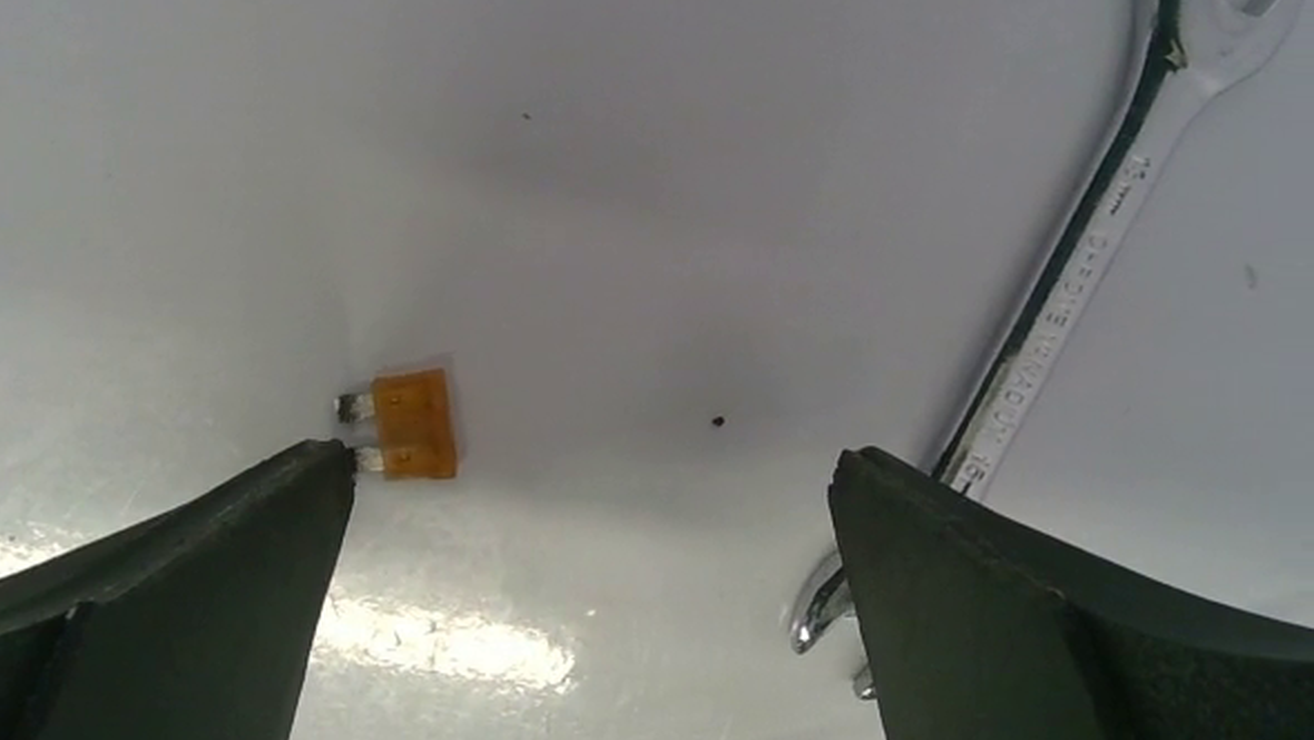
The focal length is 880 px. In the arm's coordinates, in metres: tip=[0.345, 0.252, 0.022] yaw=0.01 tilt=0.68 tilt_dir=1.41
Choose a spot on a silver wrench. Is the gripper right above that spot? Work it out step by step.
Silver wrench: pixel (1197, 45)
Going straight down, the gripper lands at: (569, 446)
Offset right in the picture ≈ 0.113 m
Offset up in the picture ≈ 0.071 m
Picture right, in the arm's axes = (cos(yaw), sin(yaw)) = (cos(0.01), sin(0.01)) = (1.000, 0.010)
Picture up, in the arm's axes = (-sin(yaw), cos(yaw)) = (-0.010, 1.000)
Move = offset right × picture right + offset up × picture up = 0.113 × (1.000, 0.010) + 0.071 × (-0.010, 1.000) = (0.112, 0.072) m
New position = tip + move = (0.345, 0.252) + (0.112, 0.072) = (0.457, 0.324) m
Length of the move = √(0.112² + 0.072²) = 0.133 m
Lined up (within 0.02 m)? 0.133 ≥ 0.02, so no
